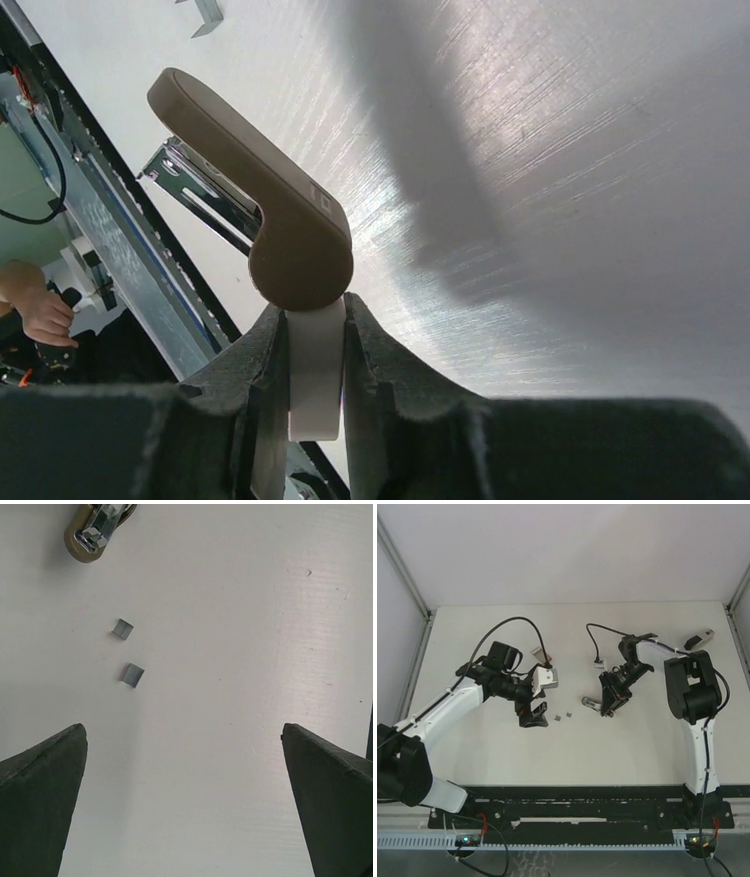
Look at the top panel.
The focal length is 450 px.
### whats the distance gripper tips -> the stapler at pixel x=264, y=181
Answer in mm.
57mm.

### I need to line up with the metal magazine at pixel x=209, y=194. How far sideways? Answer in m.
Left: 0.027m.

